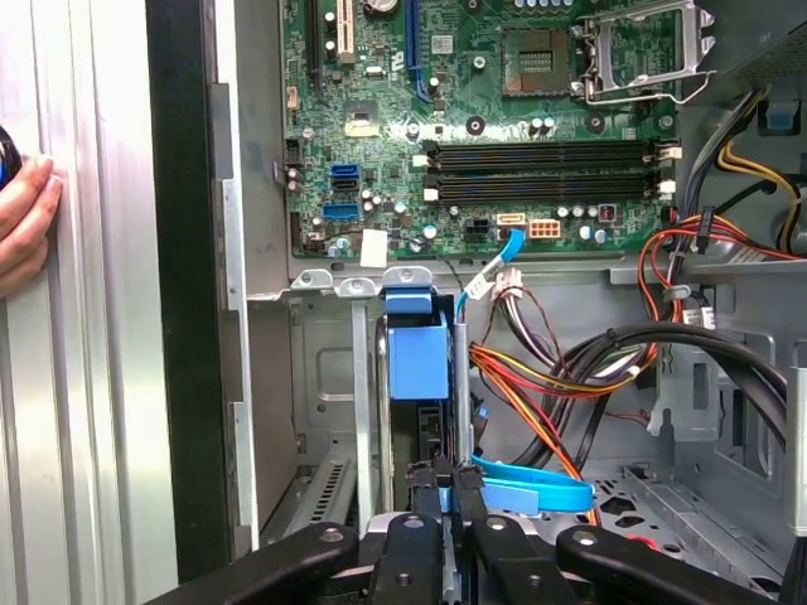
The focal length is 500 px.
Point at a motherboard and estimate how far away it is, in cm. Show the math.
Location: (444, 131)
Endpoints: (285, 129), (675, 129)
Size in the image = 675 − 285 = 390 px
Physical size ≈ 24.4 cm
Depth = focal length × physical size / size in the image = 500 × 24.4 / 390 = 31.3 cm
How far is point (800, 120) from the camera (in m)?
0.32
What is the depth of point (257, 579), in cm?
9.1
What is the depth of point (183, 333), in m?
0.17
